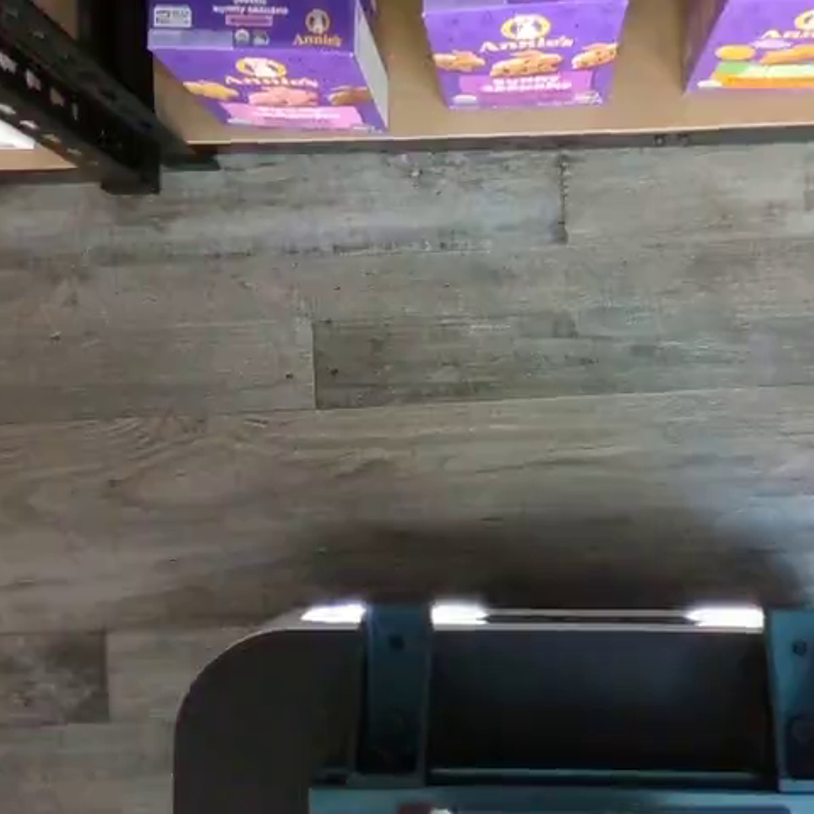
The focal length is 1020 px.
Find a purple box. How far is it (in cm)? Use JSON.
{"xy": [270, 63], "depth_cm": 70.5}
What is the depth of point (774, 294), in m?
0.95
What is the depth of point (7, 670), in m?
0.95
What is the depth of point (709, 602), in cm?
93.8
